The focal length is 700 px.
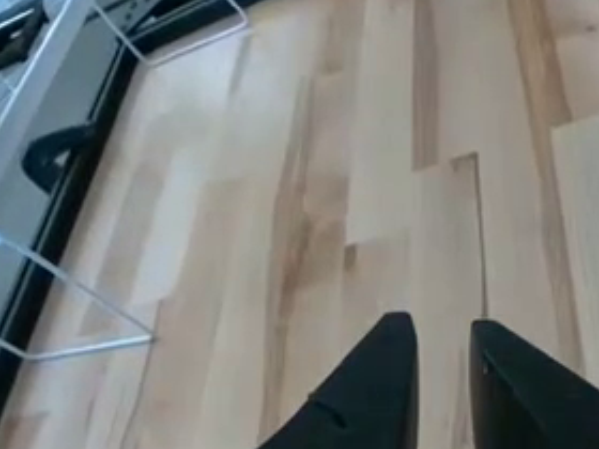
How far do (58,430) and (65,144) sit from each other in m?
0.294

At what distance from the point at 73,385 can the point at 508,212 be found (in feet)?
1.029

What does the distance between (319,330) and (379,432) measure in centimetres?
33.0

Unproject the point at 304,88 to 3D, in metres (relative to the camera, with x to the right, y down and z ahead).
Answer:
(0.006, -0.107, 0.550)

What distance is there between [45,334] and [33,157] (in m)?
0.208

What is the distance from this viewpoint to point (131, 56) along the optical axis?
74.4 centimetres

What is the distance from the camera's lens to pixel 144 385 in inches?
17.75

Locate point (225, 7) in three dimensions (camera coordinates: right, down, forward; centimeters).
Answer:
(-6.9, -21.1, 68.6)

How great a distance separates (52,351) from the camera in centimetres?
52.8

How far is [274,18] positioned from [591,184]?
1.244ft

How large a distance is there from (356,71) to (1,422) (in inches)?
14.10

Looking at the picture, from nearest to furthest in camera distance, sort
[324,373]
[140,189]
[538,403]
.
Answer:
[538,403]
[324,373]
[140,189]

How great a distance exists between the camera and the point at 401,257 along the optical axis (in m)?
0.393

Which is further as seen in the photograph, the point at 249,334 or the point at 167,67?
the point at 167,67

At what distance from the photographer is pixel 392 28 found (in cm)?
53.3

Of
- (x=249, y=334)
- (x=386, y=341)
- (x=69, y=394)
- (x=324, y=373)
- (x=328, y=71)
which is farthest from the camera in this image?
(x=328, y=71)

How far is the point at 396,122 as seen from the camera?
46.5cm

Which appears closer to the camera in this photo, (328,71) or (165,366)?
(165,366)

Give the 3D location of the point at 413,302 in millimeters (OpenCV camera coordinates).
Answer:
(62, 42, 370)

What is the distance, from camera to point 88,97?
0.712 metres

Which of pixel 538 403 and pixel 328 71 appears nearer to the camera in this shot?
pixel 538 403

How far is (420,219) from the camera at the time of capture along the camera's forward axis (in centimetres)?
40.2

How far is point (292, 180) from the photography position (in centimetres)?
49.1
